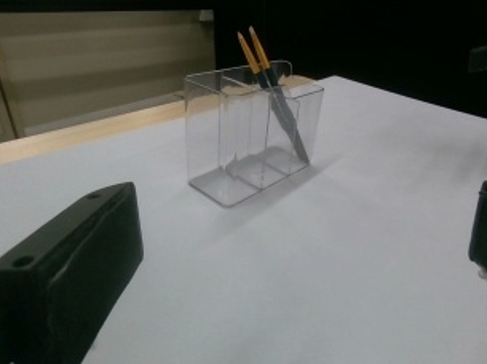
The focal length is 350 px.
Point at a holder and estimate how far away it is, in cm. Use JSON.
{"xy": [249, 122], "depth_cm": 26.9}
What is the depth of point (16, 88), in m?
1.272
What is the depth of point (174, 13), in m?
1.690
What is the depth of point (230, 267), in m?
0.241
